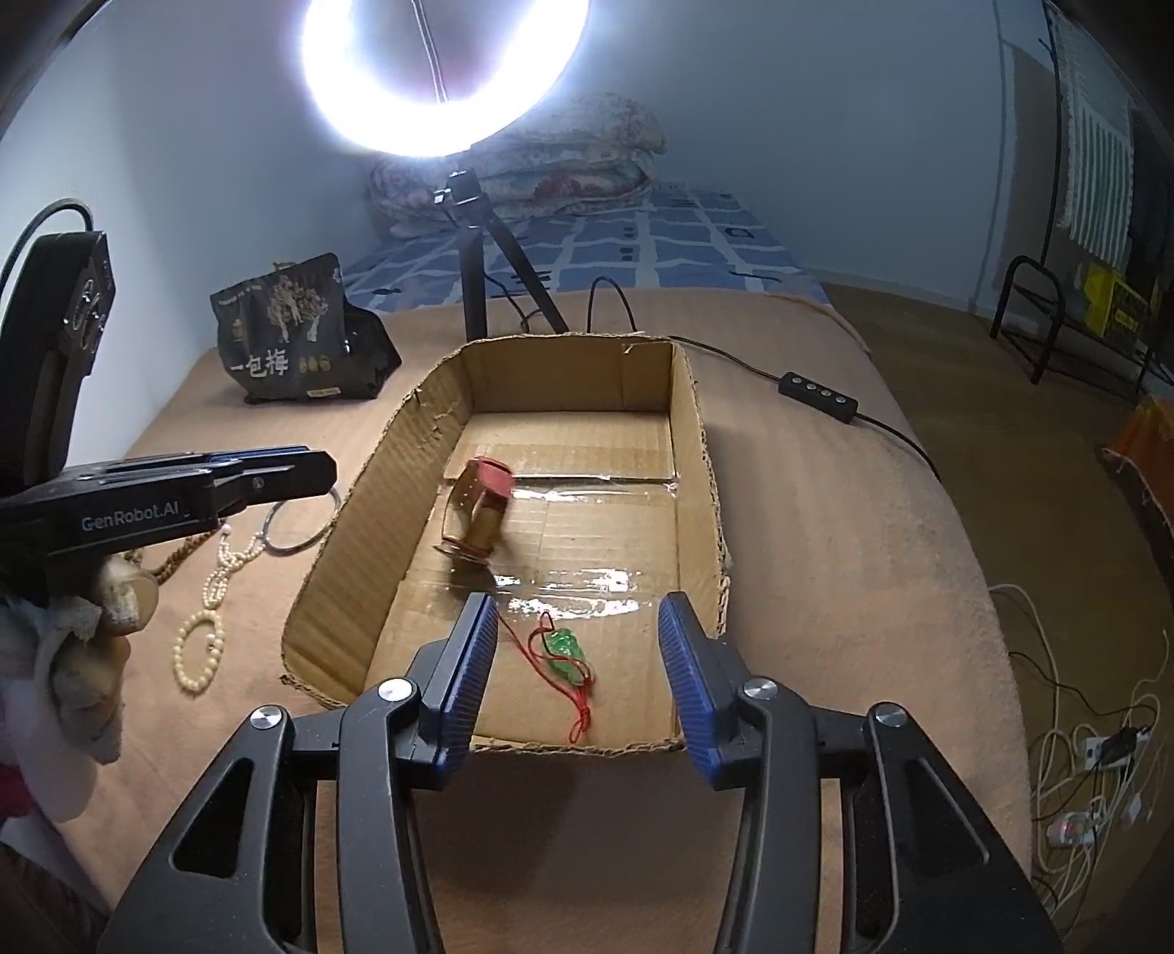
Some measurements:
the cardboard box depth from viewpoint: 21.6 cm
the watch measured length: 5.7 cm
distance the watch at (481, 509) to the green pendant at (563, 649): 8.0 cm
